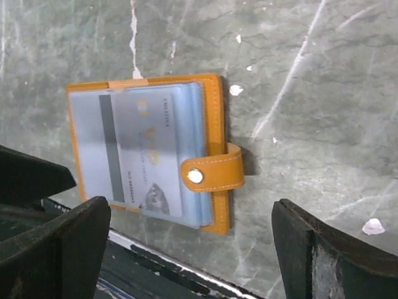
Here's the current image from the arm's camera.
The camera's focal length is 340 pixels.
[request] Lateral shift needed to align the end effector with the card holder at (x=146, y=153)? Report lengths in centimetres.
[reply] left by 3.7
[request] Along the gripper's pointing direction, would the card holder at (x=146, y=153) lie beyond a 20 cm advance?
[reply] Nope.
